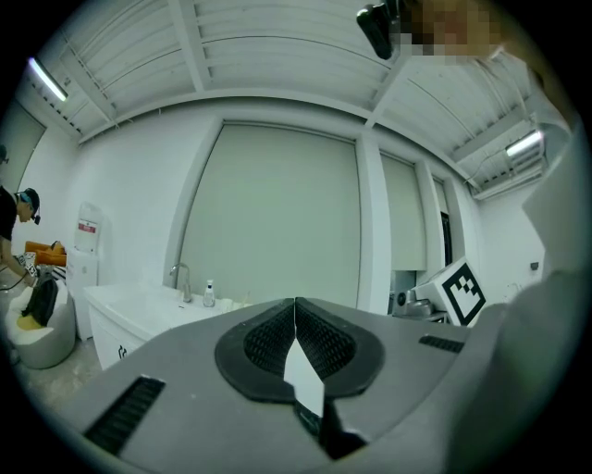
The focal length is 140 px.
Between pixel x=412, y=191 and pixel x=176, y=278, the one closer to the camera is pixel x=176, y=278.
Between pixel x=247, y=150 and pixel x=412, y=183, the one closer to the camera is pixel x=247, y=150.
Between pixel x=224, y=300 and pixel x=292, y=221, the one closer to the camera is pixel x=224, y=300.
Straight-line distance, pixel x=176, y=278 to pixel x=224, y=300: 52 centimetres.
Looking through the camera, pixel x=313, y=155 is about 124 centimetres away.
